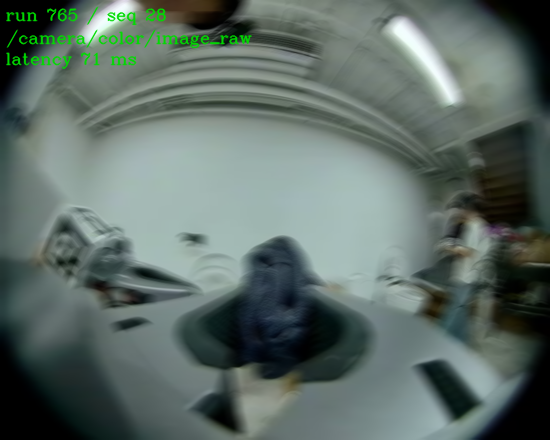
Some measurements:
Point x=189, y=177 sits 40.9 in from the camera.
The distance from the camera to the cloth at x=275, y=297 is 3.3 in.
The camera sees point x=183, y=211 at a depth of 40.2 in.
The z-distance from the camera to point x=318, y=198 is 49.9 in.
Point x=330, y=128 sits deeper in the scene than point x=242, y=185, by 8.4 in.
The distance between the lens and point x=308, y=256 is 48.1 in.
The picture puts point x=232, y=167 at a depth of 44.2 in.
